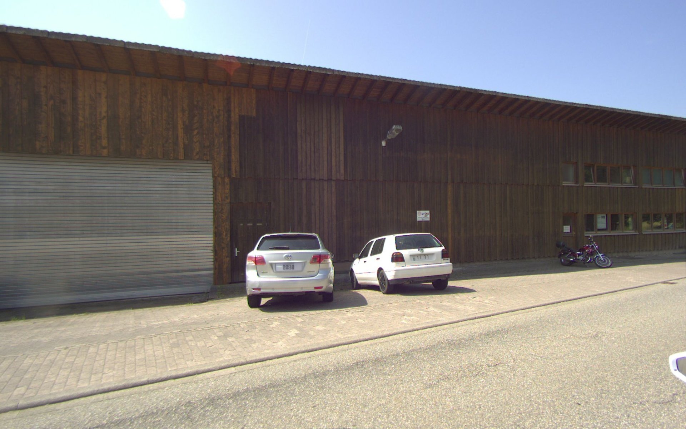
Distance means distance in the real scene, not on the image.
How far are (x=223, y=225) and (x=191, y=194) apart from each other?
1.46 metres

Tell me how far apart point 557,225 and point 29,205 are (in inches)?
811

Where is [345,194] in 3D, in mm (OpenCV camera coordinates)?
(-18, -812, 13283)

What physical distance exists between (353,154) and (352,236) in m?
2.99

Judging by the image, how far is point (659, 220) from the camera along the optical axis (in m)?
19.9

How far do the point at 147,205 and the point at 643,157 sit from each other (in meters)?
24.2

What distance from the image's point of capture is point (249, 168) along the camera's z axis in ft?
39.4

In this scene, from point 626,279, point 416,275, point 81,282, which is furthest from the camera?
point 81,282

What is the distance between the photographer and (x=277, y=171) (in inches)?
486

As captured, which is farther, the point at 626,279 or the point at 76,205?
the point at 76,205

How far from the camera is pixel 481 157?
50.5 feet

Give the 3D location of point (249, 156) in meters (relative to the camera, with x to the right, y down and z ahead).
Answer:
(-3.26, -2.01, 12.01)

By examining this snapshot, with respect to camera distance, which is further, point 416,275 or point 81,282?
point 81,282

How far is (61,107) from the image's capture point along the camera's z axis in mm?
10237

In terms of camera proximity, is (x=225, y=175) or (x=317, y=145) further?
(x=317, y=145)

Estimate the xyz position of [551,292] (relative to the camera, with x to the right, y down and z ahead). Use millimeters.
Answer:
(4652, 1649, 7954)

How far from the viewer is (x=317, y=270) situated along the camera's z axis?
668 cm

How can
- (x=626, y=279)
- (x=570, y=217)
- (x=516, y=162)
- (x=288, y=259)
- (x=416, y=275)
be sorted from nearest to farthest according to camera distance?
(x=288, y=259) → (x=416, y=275) → (x=626, y=279) → (x=516, y=162) → (x=570, y=217)

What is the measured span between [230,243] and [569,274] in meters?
10.9

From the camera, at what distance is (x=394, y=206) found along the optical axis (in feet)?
45.9

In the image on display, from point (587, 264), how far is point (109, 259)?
17.9 meters

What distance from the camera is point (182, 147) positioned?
11.3m

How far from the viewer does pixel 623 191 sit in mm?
18748
